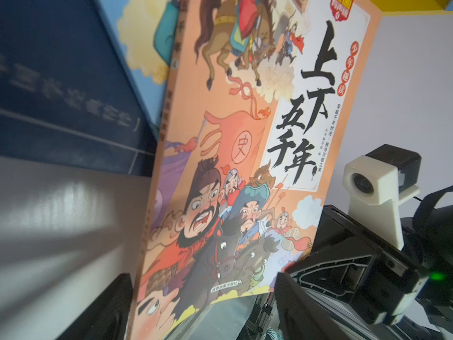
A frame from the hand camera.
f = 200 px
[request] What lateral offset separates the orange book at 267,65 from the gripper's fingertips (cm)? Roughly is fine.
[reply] 3cm to the right to line up with the orange book at 267,65.
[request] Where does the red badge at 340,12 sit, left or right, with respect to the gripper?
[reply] For the red badge at 340,12, it's right.
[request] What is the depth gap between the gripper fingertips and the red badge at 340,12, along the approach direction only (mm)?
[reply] Roughly 82mm.
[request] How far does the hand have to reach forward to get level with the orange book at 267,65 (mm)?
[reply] Close to 49mm.
